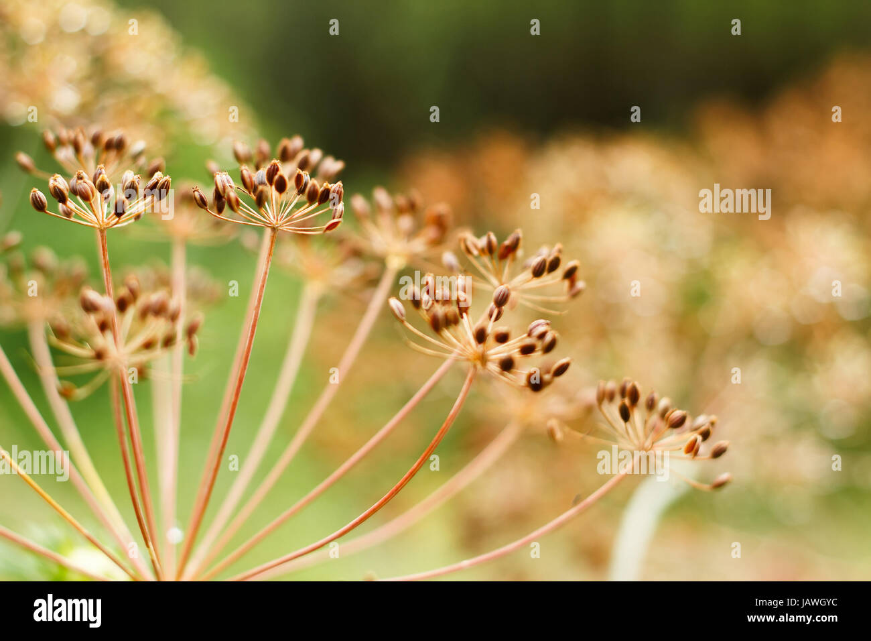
the cluster of seeds near (480, 336) length estimate:
0.028 m
distance from camera to the slender stem near (234, 401):
0.123 m
camera depth of the cluster of seeds near (480, 336):
0.123 m
